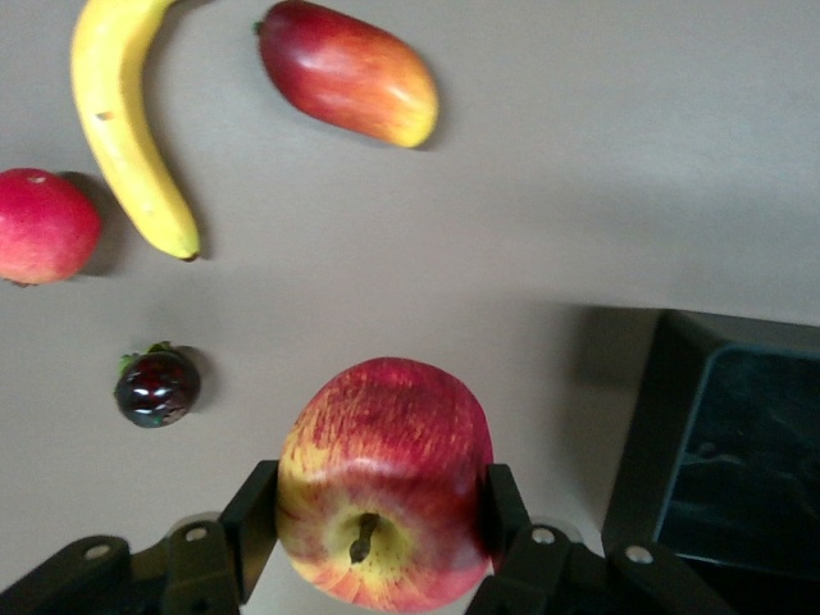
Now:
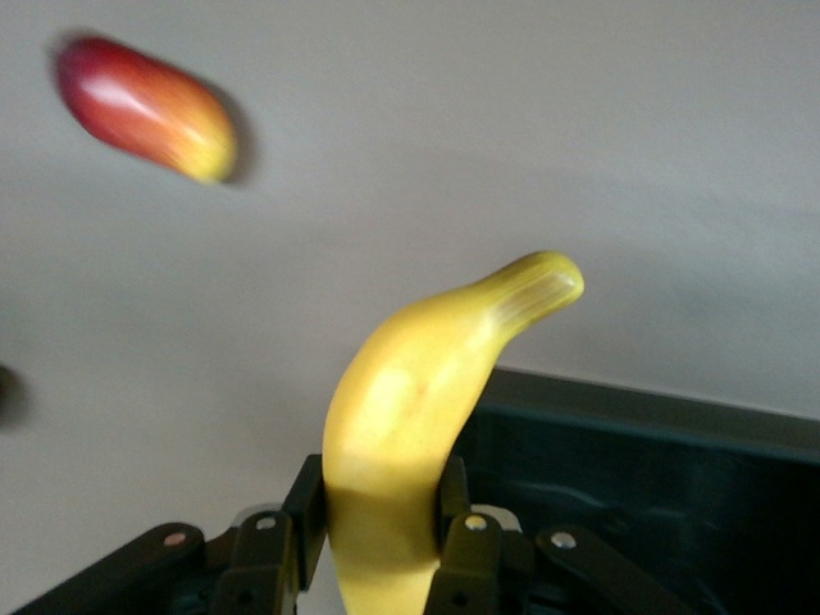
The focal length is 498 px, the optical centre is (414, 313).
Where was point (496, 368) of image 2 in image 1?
[696, 318]
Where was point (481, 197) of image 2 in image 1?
[689, 146]
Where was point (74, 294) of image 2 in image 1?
[267, 276]
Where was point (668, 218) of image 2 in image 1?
out of view
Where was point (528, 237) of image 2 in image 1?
[736, 184]
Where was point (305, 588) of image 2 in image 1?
on the gripper
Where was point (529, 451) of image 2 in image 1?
[726, 398]
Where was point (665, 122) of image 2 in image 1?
out of view
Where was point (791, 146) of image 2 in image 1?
out of view
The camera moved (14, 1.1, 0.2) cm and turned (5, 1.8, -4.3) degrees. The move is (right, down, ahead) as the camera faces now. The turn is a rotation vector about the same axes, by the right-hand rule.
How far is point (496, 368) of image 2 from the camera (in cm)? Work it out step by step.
Match in image 1: (696, 318)
Lens distortion: small
With the camera's turn undone = (696, 318) rotated by (-5, -1.8, 4.3) degrees = (675, 382)
Parallax in x = 675 − 496 = 179 px
Pixels from centre = 675 − 414 = 261 px
Depth = (focal length × move right − pixels from centre × move ahead) ÷ parallax = (498 × 14 − 261 × 0.2) ÷ 179 = (6972 − 52.2) ÷ 179 = 6919.8 ÷ 179 = 38.7 cm
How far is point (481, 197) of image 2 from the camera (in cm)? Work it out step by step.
Match in image 1: (689, 146)
Lens distortion: small
With the camera's turn undone = (689, 146) rotated by (-5, -1.8, 4.3) degrees = (673, 215)
Parallax in x = 673 − 481 = 192 px
Pixels from centre = 673 − 414 = 259 px
Depth = (focal length × move right − pixels from centre × move ahead) ÷ parallax = (498 × 14 − 259 × 0.2) ÷ 192 = (6972 − 51.8) ÷ 192 = 6920.2 ÷ 192 = 36.0 cm
